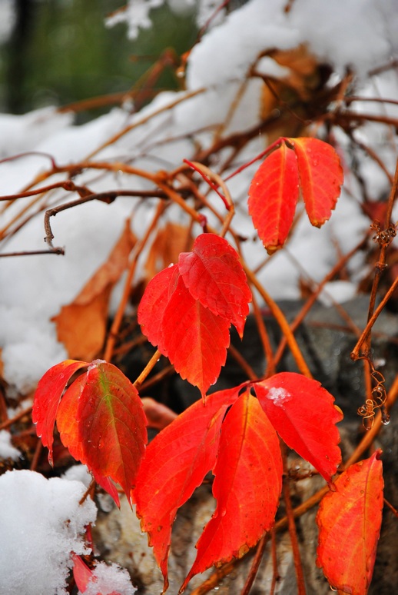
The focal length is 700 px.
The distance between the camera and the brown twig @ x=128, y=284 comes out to 32.8 centimetres.
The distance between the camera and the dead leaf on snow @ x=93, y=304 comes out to 36.4 centimetres.
